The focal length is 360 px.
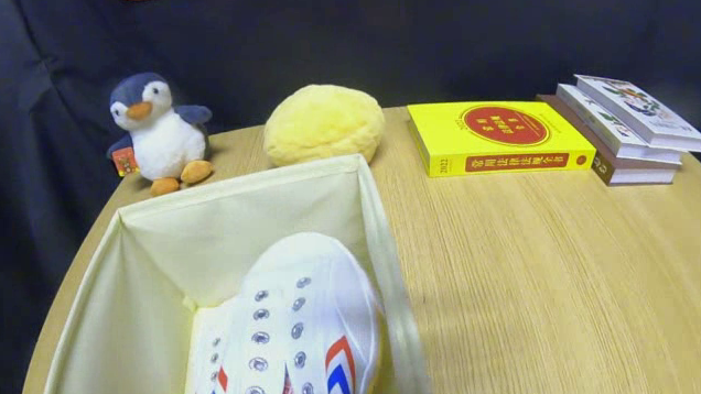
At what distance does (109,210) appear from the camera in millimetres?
552

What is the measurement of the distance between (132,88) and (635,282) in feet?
2.321

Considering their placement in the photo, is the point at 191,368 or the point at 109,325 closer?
the point at 109,325

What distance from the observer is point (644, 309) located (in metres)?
0.268

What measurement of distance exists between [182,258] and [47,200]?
2.433 feet

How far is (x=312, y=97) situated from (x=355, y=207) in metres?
0.269

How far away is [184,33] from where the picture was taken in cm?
64.3

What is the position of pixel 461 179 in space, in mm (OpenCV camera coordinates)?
(149, -30, 474)

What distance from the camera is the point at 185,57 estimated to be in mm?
684

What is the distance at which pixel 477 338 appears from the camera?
0.283 metres

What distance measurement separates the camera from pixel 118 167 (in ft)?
1.713

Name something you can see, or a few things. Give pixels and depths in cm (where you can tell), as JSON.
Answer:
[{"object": "yellow ball", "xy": [323, 123], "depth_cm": 44.4}, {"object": "wooden table", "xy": [595, 334], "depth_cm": 26.0}, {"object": "plush penguin", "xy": [162, 133], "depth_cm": 49.9}, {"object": "white shoe", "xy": [309, 323]}, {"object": "open storage box", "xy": [119, 334], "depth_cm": 20.6}]

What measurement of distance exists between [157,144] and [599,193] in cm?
65.3

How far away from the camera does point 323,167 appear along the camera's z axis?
0.780 ft

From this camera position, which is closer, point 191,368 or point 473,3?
point 191,368

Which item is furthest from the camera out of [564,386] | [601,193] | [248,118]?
[248,118]

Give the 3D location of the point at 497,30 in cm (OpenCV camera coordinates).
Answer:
(29.2, -40.3, 61.8)

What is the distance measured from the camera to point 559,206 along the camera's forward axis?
41.3cm
